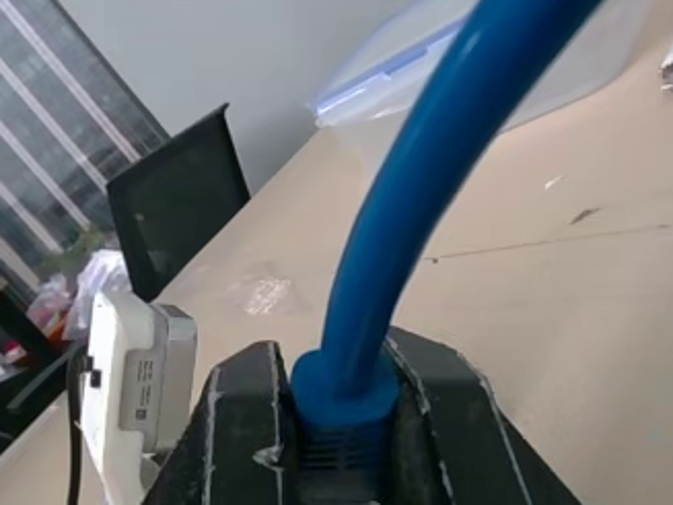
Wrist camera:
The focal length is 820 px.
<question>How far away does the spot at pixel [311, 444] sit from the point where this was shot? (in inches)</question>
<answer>3.1</answer>
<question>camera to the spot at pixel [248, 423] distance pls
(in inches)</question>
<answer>2.8</answer>
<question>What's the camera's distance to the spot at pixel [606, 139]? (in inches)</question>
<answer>15.4</answer>
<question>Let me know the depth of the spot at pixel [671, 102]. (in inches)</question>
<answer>15.0</answer>
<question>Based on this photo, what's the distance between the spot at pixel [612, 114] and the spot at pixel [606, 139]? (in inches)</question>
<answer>1.0</answer>
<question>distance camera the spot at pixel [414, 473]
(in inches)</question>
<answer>2.8</answer>
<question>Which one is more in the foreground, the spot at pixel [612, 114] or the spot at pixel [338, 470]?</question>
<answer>spot at pixel [338, 470]</answer>
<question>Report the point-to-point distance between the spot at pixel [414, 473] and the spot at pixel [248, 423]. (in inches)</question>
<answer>0.6</answer>
